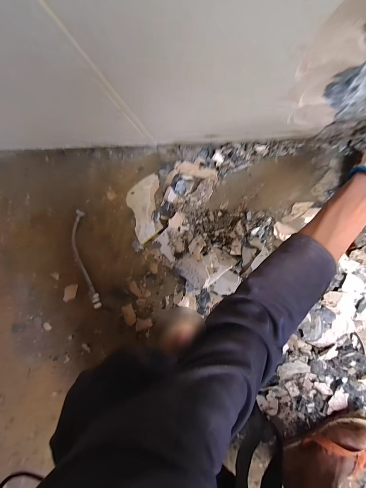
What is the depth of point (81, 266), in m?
0.553
